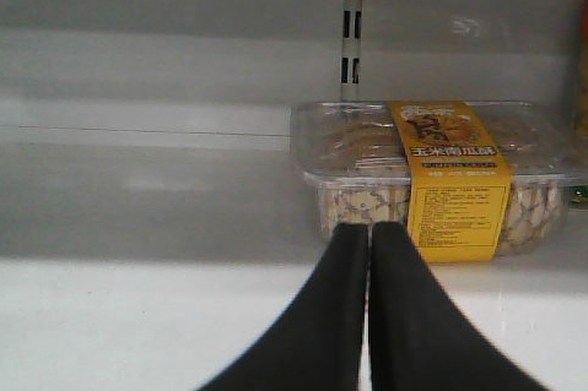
Along the camera's viewing axis, the yellow label is 43.3cm out.
The lateral shift required before the jaws line up with the yellow label is 6.8cm to the right.
